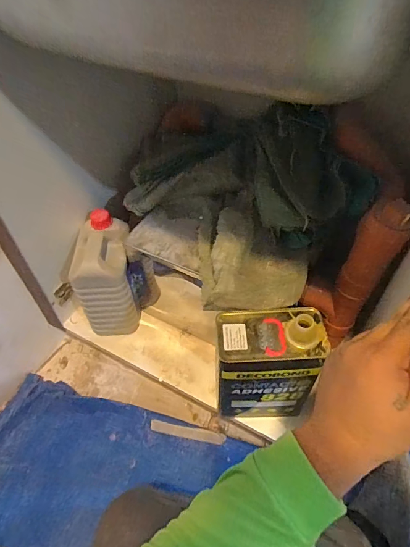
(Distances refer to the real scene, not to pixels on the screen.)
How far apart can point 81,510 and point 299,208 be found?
70.9cm

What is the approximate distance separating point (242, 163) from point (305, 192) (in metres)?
0.140

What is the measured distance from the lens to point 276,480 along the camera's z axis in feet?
0.895

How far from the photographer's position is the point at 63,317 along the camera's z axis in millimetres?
842

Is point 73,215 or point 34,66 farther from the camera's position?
point 73,215

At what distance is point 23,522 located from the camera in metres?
0.705

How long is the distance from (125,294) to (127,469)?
0.365 m

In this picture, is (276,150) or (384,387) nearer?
(384,387)

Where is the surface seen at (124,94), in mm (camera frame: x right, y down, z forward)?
(-176, -391, 787)

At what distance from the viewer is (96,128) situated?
76.7 centimetres

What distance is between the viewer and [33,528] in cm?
69.9

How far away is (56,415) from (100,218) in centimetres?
45.5

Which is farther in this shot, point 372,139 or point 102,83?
point 102,83

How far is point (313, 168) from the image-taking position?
679 mm

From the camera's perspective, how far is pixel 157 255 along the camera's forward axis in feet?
2.191

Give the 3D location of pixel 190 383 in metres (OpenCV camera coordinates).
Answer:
(-0.031, 0.232, 0.764)

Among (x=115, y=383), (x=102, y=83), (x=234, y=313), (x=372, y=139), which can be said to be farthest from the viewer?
(x=115, y=383)

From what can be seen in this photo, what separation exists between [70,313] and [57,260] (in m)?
0.153

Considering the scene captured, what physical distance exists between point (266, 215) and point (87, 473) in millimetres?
635

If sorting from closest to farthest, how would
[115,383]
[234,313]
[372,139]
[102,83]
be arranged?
[234,313], [372,139], [102,83], [115,383]

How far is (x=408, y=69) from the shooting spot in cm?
61.9

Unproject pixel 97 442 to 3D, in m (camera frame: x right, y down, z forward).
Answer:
(-0.232, 0.367, 0.781)

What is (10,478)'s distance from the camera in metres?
0.745
